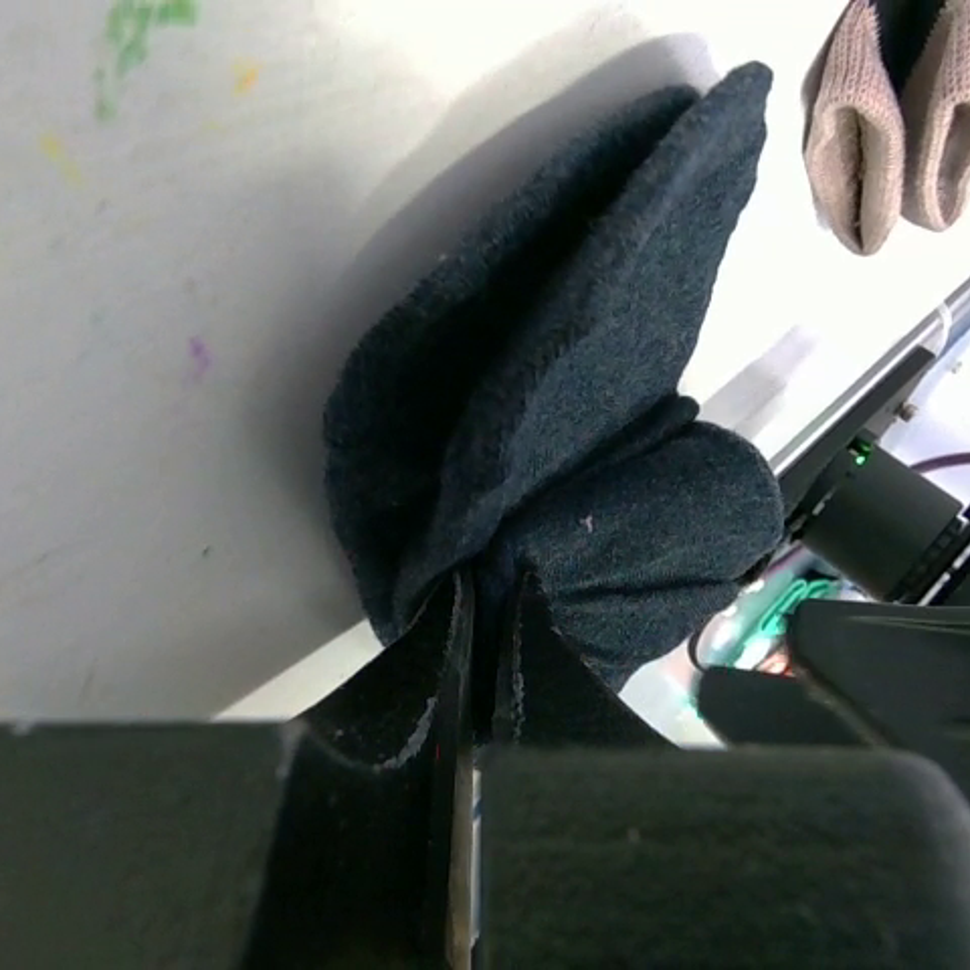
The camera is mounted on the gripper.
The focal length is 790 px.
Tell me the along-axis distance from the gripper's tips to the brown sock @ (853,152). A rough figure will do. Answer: 0.07 m.
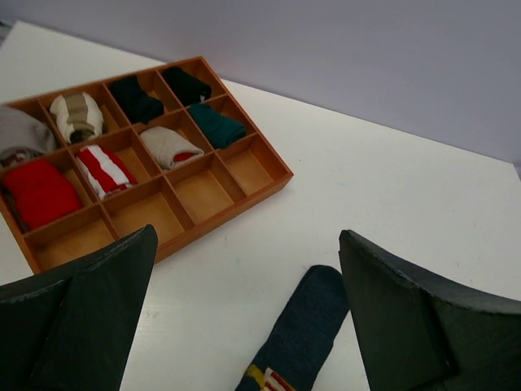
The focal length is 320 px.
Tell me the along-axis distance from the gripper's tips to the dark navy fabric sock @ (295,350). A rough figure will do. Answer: 0.03 m.
